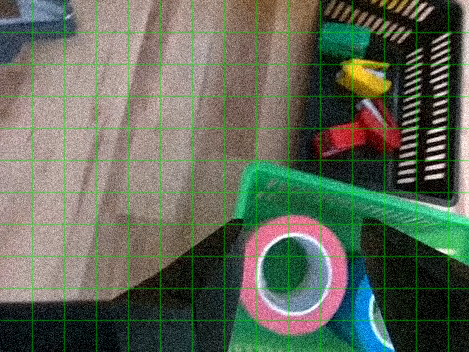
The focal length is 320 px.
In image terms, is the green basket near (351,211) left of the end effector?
No
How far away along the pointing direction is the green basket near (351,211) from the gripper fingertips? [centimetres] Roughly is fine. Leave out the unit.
9
